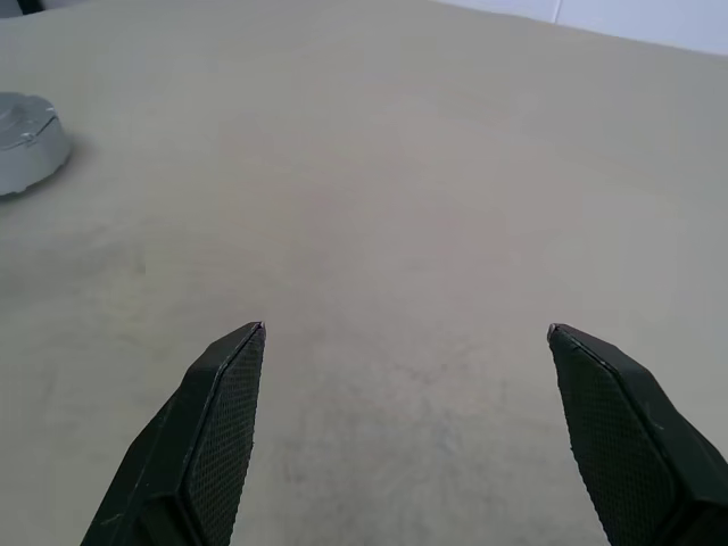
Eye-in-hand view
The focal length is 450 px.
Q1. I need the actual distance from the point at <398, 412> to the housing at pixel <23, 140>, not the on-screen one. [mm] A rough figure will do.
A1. 264

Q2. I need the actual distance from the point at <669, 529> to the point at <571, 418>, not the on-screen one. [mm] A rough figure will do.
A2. 30

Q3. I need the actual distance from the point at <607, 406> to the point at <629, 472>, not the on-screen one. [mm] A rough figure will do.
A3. 11

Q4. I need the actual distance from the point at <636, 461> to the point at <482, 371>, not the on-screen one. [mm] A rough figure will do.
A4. 97

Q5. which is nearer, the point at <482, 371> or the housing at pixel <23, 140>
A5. point at <482, 371>

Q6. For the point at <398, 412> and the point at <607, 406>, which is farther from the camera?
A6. point at <398, 412>

